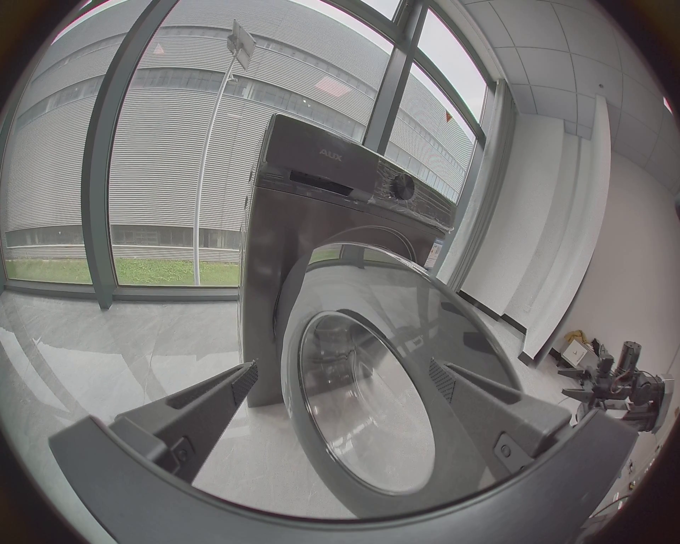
**depth from camera for the surface at <272, 289>
A) 35.3 cm
B) 6.4 cm
C) 11.4 cm
D) 20.0 cm**
A

**Is it the surface at <221, 172> or the surface at <384, 115> that's farther from the camera?
A) the surface at <221, 172>
B) the surface at <384, 115>**
B

**How far back from the lens is the surface at <187, 253>?
A) 44.2 cm
B) 84.6 cm**
B

**When you look at this picture and think about how far things are from the camera, which would you say is nearer, the surface at <265, 377> or the surface at <485, 285>?
A) the surface at <485, 285>
B) the surface at <265, 377>**
B

**If you stretched a string from the surface at <272, 289> straight to the surface at <265, 377>, how long would it be?
A) 137.0 cm
B) 30.6 cm
C) 50.5 cm
D) 83.2 cm**
B

**Estimate depth: the surface at <490, 290>.
A) 100.4 cm
B) 201.8 cm**
B

**Checking: how far is the surface at <490, 290> from the surface at <221, 172>?
A) 169.6 cm
B) 300.2 cm
C) 940.0 cm
D) 531.2 cm**
B

